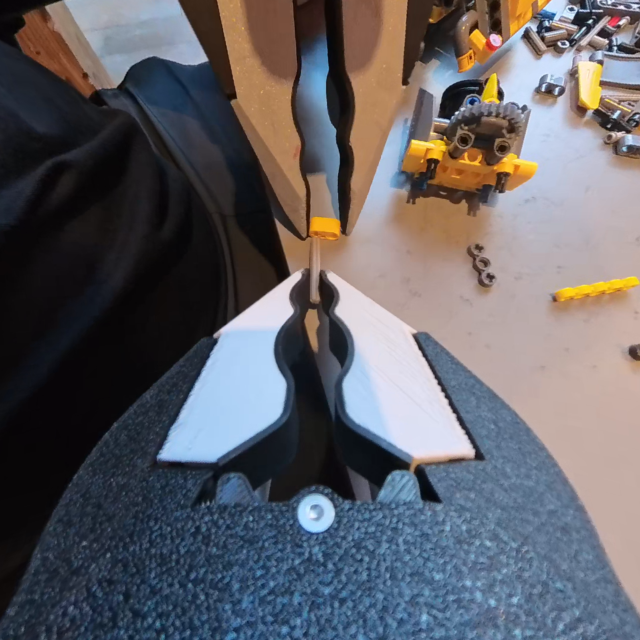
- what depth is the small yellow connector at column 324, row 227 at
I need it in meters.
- The camera is 0.157 m from the small yellow connector at column 324, row 227.
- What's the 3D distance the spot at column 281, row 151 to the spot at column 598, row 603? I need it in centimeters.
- approx 14.4 cm
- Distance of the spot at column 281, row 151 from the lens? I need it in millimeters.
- That's 127 mm.
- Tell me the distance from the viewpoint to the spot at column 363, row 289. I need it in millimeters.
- The spot at column 363, row 289 sits about 156 mm away.
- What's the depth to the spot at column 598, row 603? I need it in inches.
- Maybe 1.9 in.
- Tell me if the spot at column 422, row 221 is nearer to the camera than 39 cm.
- Yes
